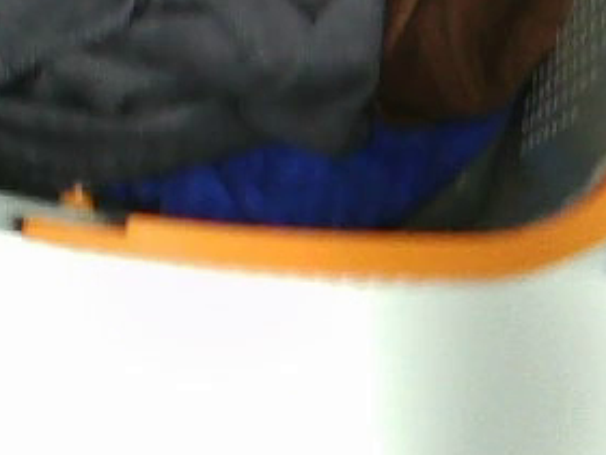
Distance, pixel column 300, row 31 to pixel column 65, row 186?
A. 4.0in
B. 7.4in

A

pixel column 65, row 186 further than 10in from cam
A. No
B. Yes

B

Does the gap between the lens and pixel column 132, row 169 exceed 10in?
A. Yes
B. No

A

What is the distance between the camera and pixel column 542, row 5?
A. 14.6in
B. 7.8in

A

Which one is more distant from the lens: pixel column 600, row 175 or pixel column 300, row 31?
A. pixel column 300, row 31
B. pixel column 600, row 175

A

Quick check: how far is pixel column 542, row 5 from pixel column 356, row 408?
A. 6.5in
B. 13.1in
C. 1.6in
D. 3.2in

A

